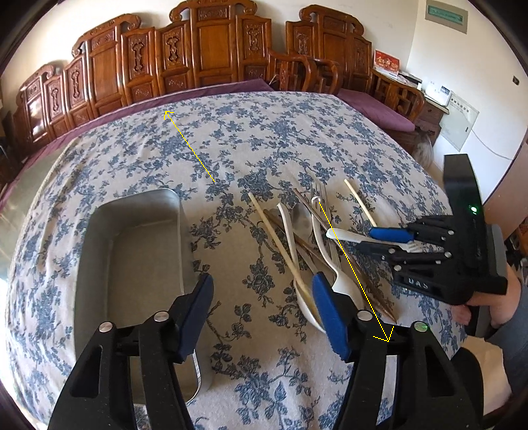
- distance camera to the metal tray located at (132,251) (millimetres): 210
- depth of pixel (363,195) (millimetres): 294
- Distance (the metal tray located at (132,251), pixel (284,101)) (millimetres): 559
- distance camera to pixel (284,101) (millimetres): 526
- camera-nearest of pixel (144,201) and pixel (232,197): pixel (144,201)
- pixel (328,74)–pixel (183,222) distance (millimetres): 946
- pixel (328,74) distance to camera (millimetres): 715
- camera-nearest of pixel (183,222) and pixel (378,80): pixel (183,222)
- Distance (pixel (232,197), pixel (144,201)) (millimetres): 117
